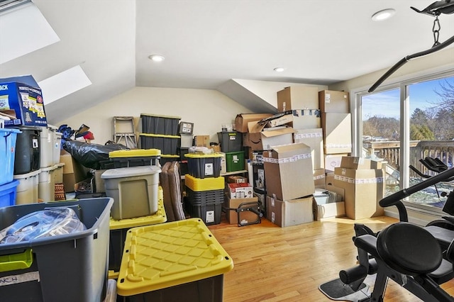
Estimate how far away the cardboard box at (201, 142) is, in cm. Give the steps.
Edges: (193, 141), (210, 141)
Real span ≈ 29.1 cm
Apparent span = 210 − 193 = 17 px
Focal length ≈ 230 px
Depth = focal length × real span / apparent span = 230 × 29.1 / 17 = 393.7 cm
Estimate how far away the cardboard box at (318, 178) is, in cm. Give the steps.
Edges: (319, 168), (319, 188)
Real span ≈ 33.4 cm
Apparent span = 188 − 168 = 20 px
Depth = focal length × real span / apparent span = 230 × 33.4 / 20 = 384.1 cm
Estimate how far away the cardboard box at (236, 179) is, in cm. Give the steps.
Edges: (227, 179), (247, 179)
Real span ≈ 34.7 cm
Apparent span = 247 − 227 = 20 px
Depth = focal length × real span / apparent span = 230 × 34.7 / 20 = 399.1 cm
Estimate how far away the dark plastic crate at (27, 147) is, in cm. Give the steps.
Edges: (29, 126), (26, 173)
Real span ≈ 29.9 cm
Apparent span = √((29 − 26)² + (173 − 126)²) = 47 px
Depth = focal length × real span / apparent span = 230 × 29.9 / 47 = 146.3 cm
